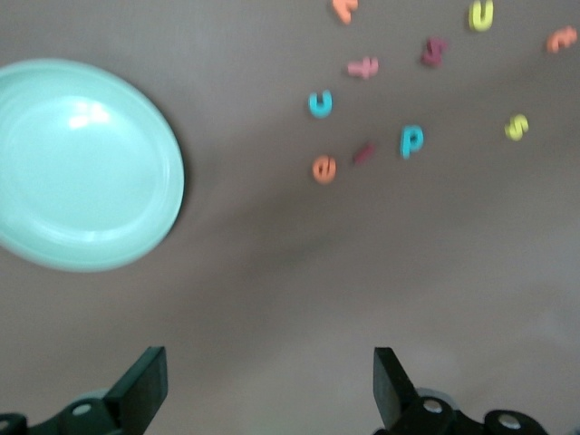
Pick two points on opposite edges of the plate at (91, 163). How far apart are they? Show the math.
Real span ≈ 20.1 cm
Edges: (91, 66), (91, 270)
Apparent span = 270 − 66 = 204 px
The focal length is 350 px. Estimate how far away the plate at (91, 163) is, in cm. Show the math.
Depth = focal length × real span / apparent span = 350 × 20.1 / 204 = 34.5 cm
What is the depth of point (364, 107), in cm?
38.9
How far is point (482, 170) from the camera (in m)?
0.444
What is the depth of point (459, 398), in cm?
57.7
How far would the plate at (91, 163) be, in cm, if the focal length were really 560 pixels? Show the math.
Depth = focal length × real span / apparent span = 560 × 20.1 / 204 = 55.2 cm
